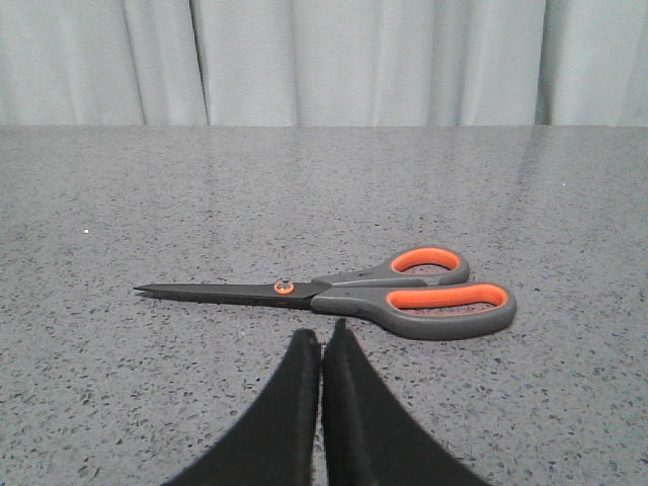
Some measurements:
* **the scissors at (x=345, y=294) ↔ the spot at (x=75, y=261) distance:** 16.9 cm
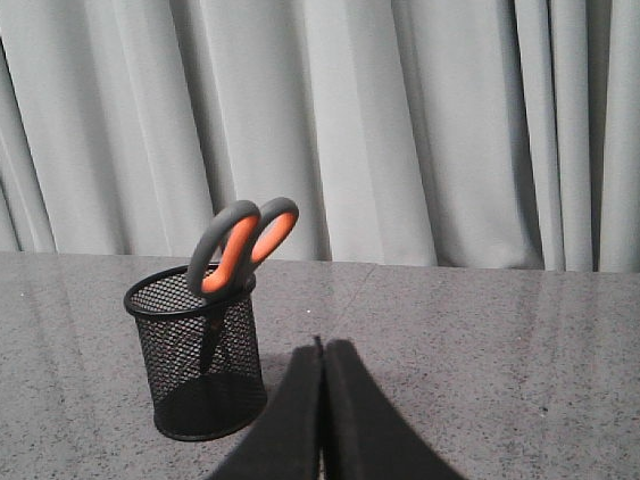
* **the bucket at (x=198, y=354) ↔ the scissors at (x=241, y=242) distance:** 8.7 cm
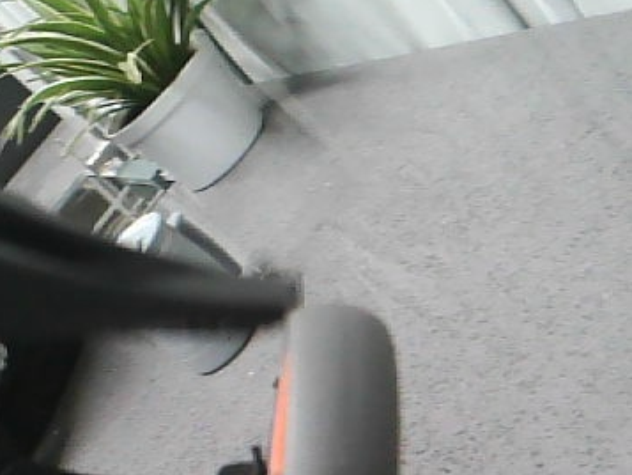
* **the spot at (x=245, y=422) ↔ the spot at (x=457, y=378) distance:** 21.4 cm
